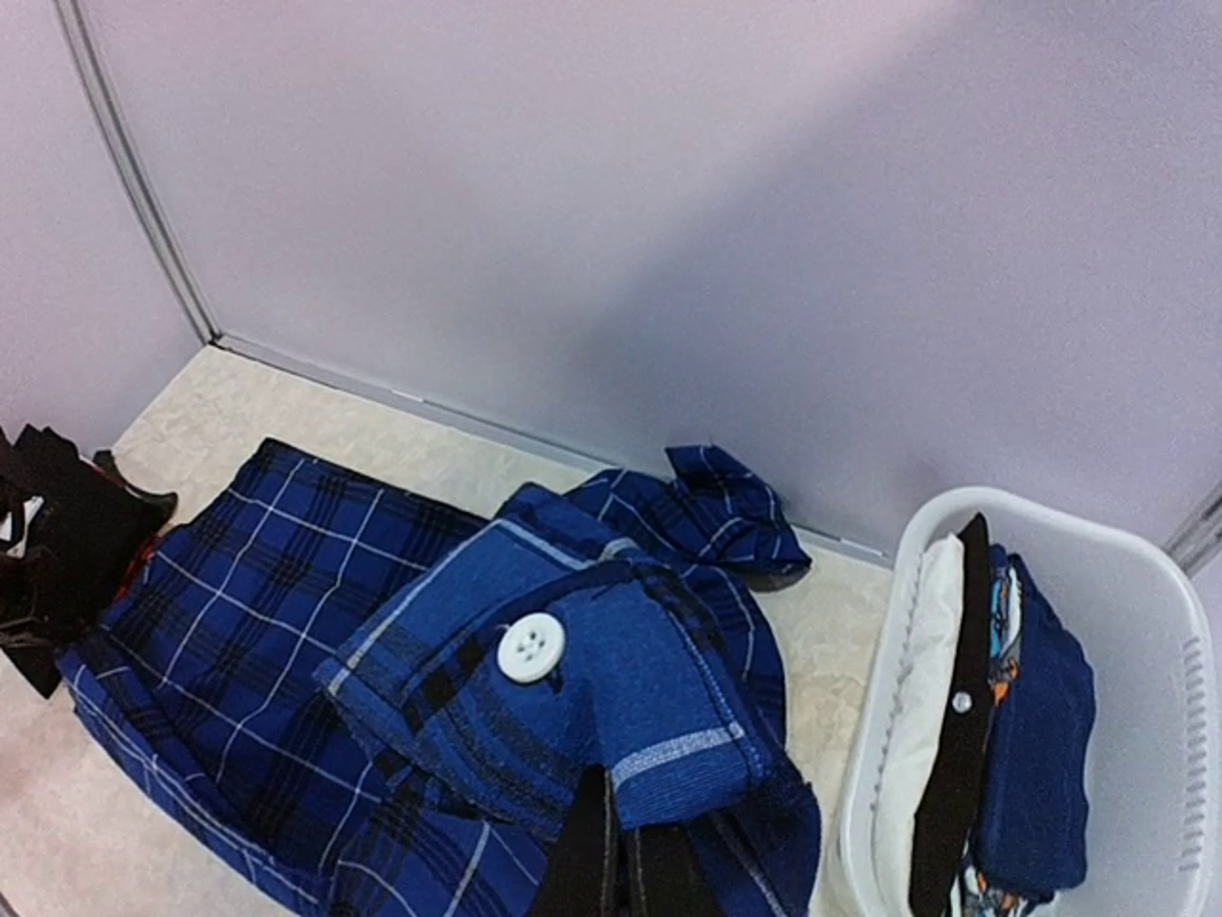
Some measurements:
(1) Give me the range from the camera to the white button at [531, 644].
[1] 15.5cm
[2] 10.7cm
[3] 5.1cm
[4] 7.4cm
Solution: [2] 10.7cm
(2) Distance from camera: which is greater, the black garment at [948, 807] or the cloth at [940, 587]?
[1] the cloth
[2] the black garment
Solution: [1] the cloth
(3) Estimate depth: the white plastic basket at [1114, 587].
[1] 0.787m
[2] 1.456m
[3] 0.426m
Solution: [3] 0.426m
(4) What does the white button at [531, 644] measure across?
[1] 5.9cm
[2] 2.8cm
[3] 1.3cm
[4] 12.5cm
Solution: [3] 1.3cm
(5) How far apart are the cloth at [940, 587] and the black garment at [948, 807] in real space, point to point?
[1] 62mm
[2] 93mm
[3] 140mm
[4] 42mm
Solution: [3] 140mm
